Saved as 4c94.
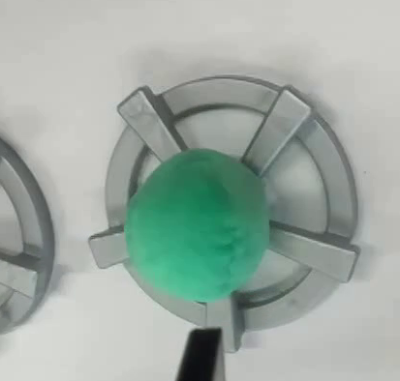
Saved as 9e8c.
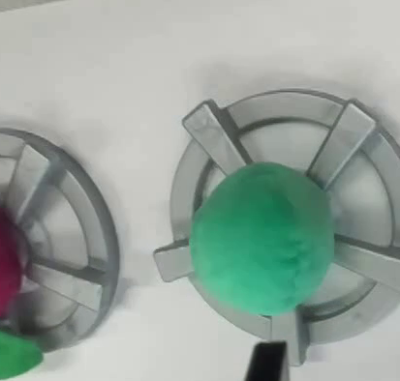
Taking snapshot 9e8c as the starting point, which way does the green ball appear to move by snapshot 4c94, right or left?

Left.

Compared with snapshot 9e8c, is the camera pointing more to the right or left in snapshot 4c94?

Right.

